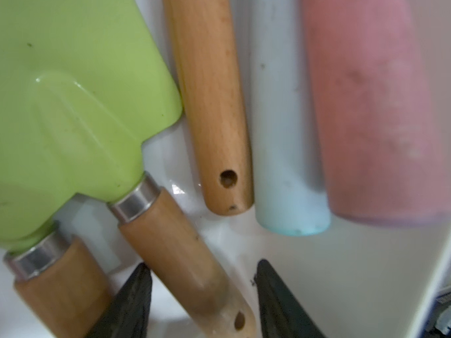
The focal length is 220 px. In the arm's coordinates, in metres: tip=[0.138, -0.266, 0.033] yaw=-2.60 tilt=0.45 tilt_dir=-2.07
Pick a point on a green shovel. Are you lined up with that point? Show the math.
Green shovel: at (183, 251)
Where the gripper would land: (203, 271)
Error right in the image ≈ -0.009 m
Error up in the image ≈ 0.014 m
Image right, in the arm's axes = (cos(yaw), sin(yaw)) = (cos(-2.60), sin(-2.60)) = (-0.857, -0.516)
Image up, in the arm's axes = (-sin(yaw), cos(yaw)) = (0.516, -0.857)
Move = error right × image right + error up × image up = -0.009 × (-0.857, -0.516) + 0.014 × (0.516, -0.857) = (0.015, -0.007) m
Target = tip + move = (0.138, -0.266) + (0.015, -0.007) = (0.153, -0.273) m
Distance to move = √(0.015² + (-0.007)²) = 0.017 m
Lined up (within 0.02 m)? 0.017 < 0.02, so yes
